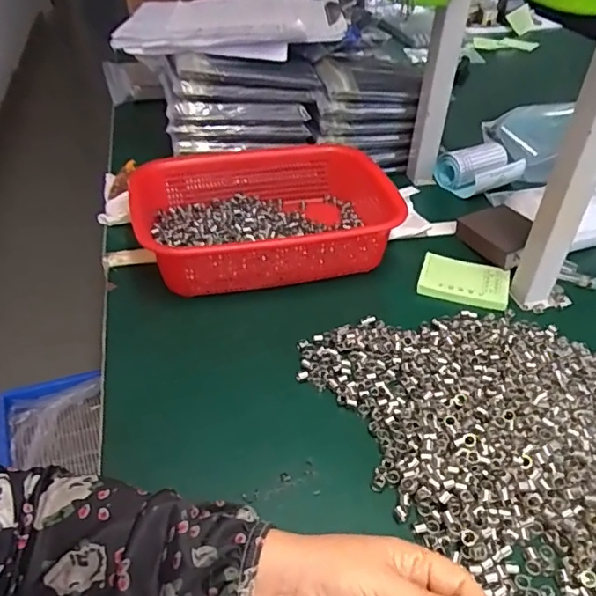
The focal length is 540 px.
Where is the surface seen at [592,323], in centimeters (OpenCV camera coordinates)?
(36.0, 3.2, 65.9)

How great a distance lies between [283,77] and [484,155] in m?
0.31

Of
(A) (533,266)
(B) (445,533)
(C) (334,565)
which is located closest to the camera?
(C) (334,565)

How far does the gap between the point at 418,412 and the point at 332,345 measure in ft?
0.36

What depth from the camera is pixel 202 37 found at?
29.38 inches

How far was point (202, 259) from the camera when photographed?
536 mm

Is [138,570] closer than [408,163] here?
Yes

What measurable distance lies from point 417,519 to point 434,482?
0.03m

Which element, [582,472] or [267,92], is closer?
[582,472]

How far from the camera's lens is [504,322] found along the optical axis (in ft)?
1.83

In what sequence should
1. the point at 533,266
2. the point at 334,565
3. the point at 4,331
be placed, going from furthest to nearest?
the point at 4,331, the point at 533,266, the point at 334,565

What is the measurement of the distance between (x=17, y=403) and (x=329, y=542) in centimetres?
108.5

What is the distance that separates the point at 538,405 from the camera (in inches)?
17.44

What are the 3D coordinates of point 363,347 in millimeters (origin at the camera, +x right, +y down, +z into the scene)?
(63, 48, 519)

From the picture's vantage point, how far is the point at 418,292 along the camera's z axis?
0.60 meters

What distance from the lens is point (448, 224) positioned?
28.37 inches

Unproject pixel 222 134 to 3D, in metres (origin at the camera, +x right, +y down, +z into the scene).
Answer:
(-0.103, -0.221, 0.767)

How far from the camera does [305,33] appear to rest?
740 millimetres

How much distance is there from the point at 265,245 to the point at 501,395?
26.2 centimetres

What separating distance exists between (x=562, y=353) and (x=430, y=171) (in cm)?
40.6

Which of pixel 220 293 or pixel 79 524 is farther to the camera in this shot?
pixel 220 293

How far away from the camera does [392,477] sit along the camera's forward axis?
0.40 m

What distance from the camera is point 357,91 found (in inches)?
29.73
